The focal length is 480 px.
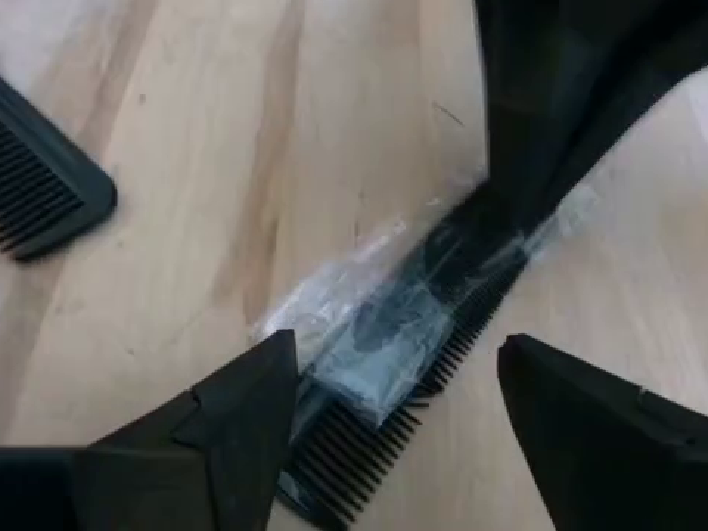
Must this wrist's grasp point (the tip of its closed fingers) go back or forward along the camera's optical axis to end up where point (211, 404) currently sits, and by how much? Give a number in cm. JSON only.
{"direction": "back", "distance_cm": 4.0}

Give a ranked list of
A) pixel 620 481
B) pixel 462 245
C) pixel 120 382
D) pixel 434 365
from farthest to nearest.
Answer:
pixel 462 245, pixel 434 365, pixel 120 382, pixel 620 481

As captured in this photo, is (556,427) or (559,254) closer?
(556,427)

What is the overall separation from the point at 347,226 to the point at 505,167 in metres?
0.051

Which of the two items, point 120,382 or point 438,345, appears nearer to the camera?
point 120,382

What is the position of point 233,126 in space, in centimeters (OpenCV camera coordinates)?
(-3.5, -4.1, 13.9)

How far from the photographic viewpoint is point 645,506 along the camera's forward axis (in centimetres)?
6.1

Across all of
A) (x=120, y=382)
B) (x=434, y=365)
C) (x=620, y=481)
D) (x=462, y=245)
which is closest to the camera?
(x=620, y=481)

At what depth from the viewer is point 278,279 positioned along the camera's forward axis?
0.120 m

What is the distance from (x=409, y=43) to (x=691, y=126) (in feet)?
0.436

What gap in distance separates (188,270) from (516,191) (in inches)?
3.73

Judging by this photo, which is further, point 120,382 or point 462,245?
point 462,245

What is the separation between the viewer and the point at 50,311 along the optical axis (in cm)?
10.1

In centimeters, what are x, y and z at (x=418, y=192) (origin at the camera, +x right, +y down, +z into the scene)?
(2.0, -2.2, 14.7)

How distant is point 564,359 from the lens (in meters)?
0.089

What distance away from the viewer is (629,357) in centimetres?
13.9

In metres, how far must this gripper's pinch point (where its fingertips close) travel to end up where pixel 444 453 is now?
0.027

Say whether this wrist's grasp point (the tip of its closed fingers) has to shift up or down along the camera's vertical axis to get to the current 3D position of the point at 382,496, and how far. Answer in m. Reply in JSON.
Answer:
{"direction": "down", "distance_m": 0.030}

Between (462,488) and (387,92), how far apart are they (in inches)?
4.92

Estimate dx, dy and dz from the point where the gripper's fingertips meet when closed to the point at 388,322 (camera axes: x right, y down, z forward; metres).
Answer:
(-0.001, -0.005, 0.014)

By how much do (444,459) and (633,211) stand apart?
0.391ft

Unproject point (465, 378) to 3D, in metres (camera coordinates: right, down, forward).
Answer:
(0.028, 0.029, 0.121)

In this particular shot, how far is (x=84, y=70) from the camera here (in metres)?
0.133

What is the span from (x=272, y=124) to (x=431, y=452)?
101 millimetres

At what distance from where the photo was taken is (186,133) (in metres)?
0.133

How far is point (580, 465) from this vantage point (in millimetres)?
75

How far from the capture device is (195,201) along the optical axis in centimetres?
12.4
